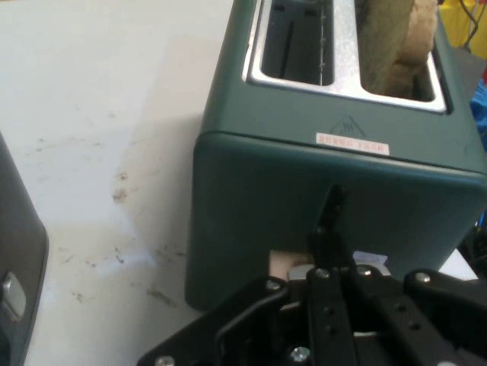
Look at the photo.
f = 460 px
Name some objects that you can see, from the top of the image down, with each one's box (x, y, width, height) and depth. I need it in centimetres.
- yellow plastic object: [441, 0, 46, 59], 126.0 cm
- green toaster: [186, 0, 301, 310], 19.9 cm
- bread slice: [358, 0, 79, 98], 25.3 cm

